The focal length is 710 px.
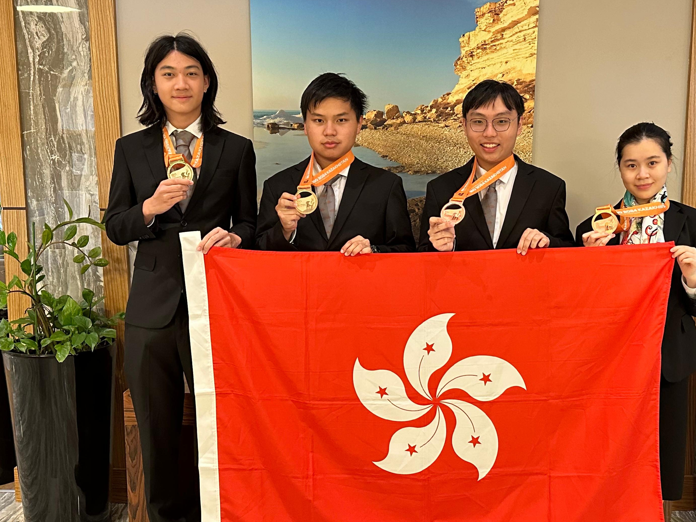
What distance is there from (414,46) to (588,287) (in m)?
1.22

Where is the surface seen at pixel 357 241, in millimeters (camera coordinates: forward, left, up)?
(2140, -31, 57)

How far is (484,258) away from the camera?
82.9 inches

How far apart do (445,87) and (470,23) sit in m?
0.26

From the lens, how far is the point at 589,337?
6.82 ft

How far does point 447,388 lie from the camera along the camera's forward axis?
2.12 meters

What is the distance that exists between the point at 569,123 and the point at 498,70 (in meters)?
0.35

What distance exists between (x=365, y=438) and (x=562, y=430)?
602 millimetres

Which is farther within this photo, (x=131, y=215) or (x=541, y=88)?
(x=541, y=88)

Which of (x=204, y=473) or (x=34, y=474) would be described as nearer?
(x=204, y=473)

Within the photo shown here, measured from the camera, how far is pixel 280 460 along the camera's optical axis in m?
2.21

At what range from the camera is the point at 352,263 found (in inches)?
84.4

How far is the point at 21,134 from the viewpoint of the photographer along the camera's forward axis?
115 inches

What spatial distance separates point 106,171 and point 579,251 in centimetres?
186

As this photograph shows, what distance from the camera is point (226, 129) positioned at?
2854 mm

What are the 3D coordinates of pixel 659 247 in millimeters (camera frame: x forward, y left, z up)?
(2046, -929, 42)

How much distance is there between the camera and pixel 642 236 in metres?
2.16

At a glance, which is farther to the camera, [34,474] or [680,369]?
[34,474]

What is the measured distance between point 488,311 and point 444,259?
0.20 metres

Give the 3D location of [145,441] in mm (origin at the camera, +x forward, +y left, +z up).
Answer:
(2344, 653, -586)

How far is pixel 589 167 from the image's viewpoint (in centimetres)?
274
